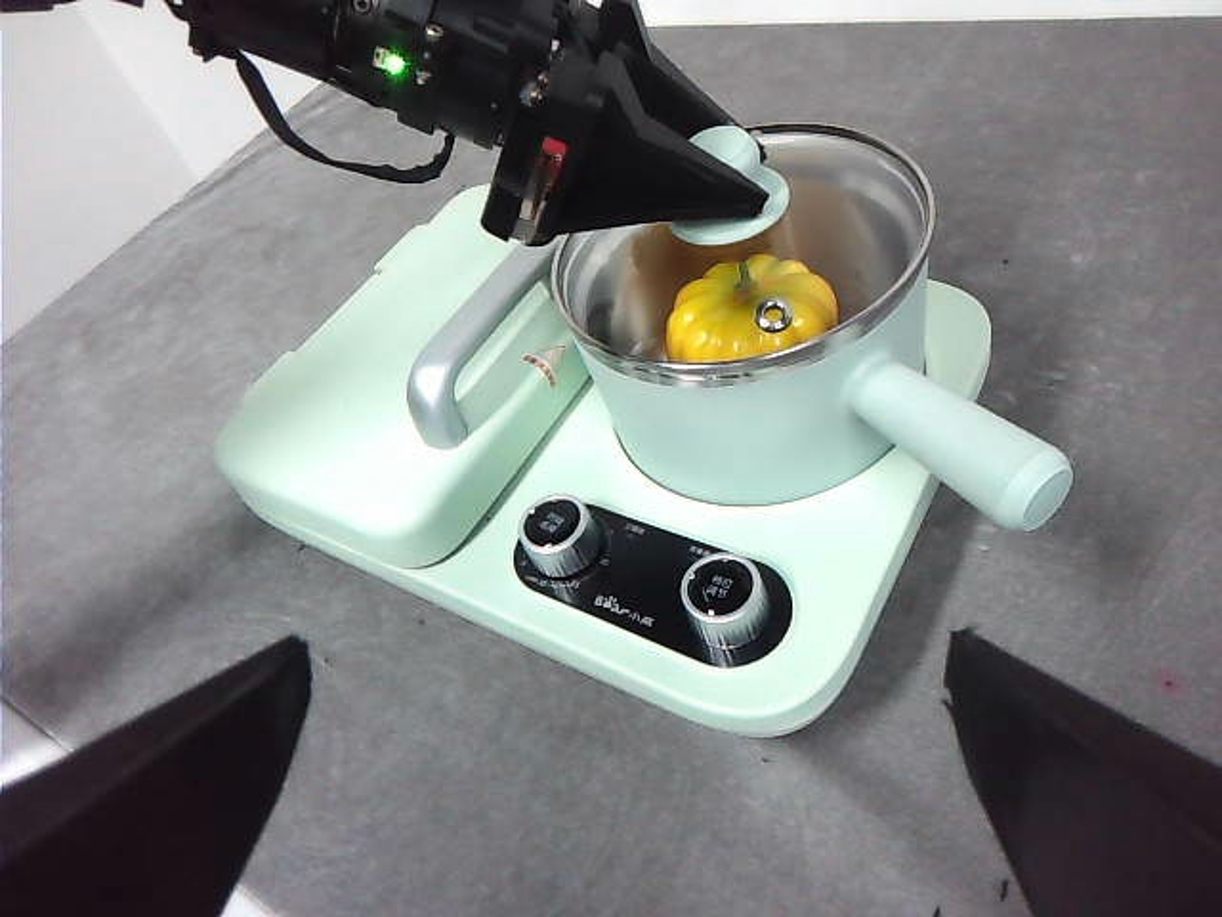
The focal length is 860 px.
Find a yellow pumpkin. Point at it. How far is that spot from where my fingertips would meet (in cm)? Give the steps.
Where the fingertips would meet: pixel (633, 662), depth ~ 12.3 cm
Yellow pumpkin: pixel (753, 306), depth ~ 38.6 cm
Forward = object depth - fingertip depth = 38.6 - 12.3 = 26.3 cm
Right of the fingertips ~ 5.6 cm
Down from the fingertips ~ -9.7 cm
Straight-line distance = sqrt(forward**2 + right**2 + down**2) = sqrt(26.3**2 + 5.6**2 + (-9.7)**2) = 28.6 cm
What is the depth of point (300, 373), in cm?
47.9
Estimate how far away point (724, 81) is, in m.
0.751
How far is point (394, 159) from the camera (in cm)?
81.8
